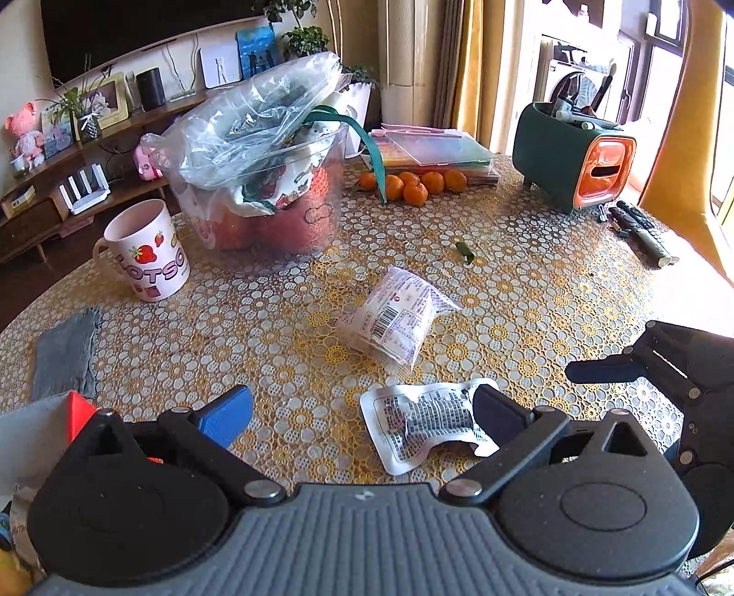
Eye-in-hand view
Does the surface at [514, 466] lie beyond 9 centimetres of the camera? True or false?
false
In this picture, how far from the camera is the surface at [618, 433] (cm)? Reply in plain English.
Measured from the camera, the surface at [618, 433] is 7.2 centimetres away.
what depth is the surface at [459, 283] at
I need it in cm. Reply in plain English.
The distance between the lens and the surface at [459, 283] is 35.8 centimetres.
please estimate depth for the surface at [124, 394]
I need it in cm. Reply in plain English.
The surface at [124, 394] appears at a camera distance of 26.8 centimetres.
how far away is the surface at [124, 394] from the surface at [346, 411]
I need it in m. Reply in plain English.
From the surface at [346, 411] to the surface at [124, 394] it is 0.219 metres.
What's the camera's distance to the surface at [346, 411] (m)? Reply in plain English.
The surface at [346, 411] lies at roughly 0.263 metres from the camera.
